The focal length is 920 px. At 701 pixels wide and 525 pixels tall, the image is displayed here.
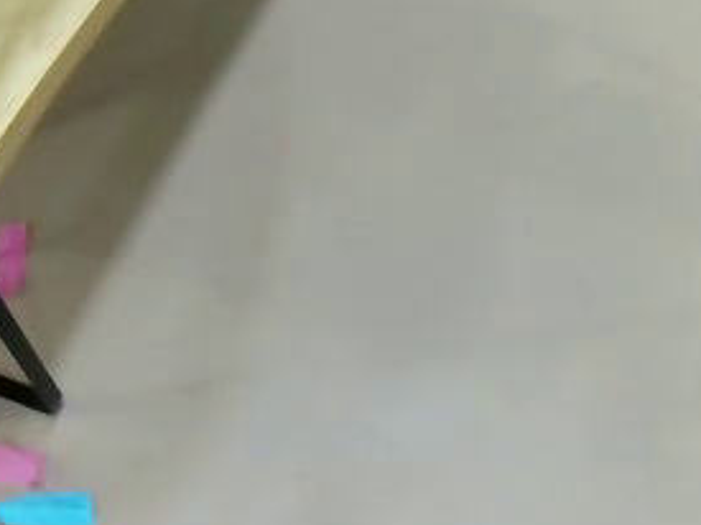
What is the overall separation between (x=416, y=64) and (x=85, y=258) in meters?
0.238

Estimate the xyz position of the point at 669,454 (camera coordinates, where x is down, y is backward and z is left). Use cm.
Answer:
(9.4, -44.2, -16.2)

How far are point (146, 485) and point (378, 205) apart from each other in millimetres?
202

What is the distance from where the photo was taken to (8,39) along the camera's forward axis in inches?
14.55

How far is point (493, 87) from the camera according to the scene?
0.573m

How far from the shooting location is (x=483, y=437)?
44.8 cm

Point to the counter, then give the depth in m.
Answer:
(488,281), 0.496 m

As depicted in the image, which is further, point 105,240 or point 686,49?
point 686,49

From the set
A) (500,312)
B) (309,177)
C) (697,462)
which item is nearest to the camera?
(697,462)

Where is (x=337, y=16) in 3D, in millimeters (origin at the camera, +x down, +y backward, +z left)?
(-165, -607, 8)

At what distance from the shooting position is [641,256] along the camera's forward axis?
19.96 inches

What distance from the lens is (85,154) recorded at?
545mm

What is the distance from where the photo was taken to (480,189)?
0.529 m

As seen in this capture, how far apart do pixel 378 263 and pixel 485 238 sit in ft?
0.203

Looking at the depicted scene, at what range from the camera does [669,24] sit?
0.613 m

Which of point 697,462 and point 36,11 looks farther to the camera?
point 697,462

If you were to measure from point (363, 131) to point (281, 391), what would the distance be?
0.575 ft

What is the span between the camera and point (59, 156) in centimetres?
54.5
